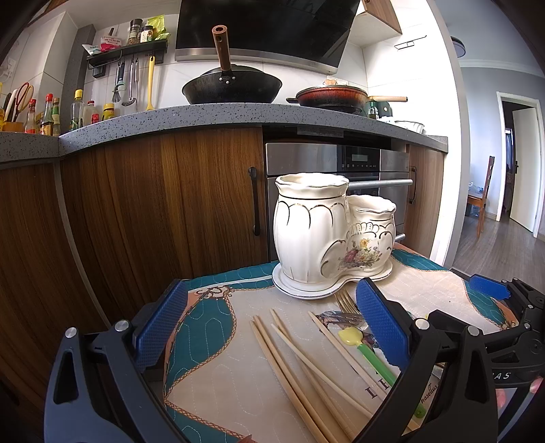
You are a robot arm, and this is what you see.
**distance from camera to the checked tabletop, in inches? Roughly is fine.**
can't see any checked tabletop

